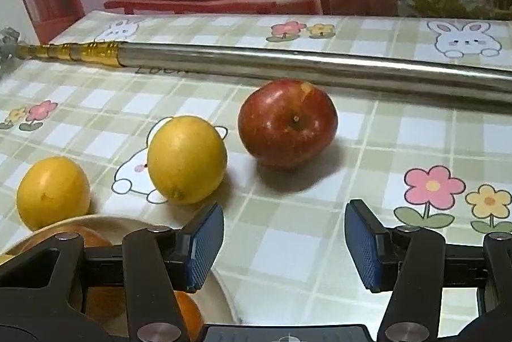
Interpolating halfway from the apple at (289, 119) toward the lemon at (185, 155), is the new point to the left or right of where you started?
left

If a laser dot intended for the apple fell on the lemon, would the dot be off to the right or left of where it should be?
left

